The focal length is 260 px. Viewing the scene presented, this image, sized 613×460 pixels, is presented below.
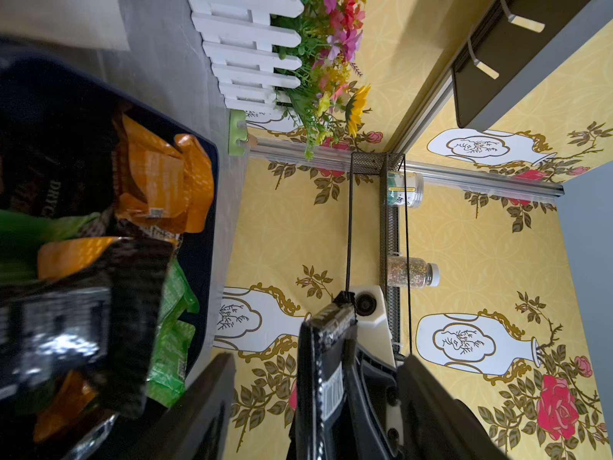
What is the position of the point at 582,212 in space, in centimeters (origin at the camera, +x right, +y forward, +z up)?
(78.3, 70.7, 4.6)

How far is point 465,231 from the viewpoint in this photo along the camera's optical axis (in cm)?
72.5

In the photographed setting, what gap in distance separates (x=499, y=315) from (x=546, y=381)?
16.9 centimetres

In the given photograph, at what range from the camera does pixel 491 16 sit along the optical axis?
0.34 m

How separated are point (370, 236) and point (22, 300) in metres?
0.67

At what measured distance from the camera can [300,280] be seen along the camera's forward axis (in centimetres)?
64.7

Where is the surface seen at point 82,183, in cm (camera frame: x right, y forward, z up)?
(-11.5, 13.3, 2.2)

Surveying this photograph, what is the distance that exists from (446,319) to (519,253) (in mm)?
302

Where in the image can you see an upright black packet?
(324, 350)

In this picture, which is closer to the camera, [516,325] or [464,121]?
[464,121]

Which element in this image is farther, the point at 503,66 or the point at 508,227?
the point at 508,227

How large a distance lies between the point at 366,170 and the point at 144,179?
0.65m

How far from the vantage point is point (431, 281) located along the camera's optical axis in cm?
54.6

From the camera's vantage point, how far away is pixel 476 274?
69.1 centimetres

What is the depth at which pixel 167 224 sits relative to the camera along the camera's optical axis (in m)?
0.15

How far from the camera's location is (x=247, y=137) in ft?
1.72

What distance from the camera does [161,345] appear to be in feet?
0.64

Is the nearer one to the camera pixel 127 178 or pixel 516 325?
pixel 127 178
